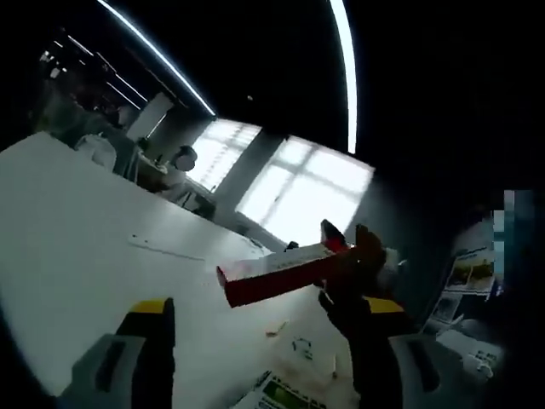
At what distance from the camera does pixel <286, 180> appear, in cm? Approximately 295.6 cm.
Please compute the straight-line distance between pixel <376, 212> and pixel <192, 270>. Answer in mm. Around 2507 mm.
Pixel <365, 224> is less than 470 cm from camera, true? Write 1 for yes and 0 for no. 1
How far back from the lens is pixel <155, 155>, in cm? The depth is 442.2 cm.
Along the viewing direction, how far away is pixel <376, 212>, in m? The depth is 2.248 m.
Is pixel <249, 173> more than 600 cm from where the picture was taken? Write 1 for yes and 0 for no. 0
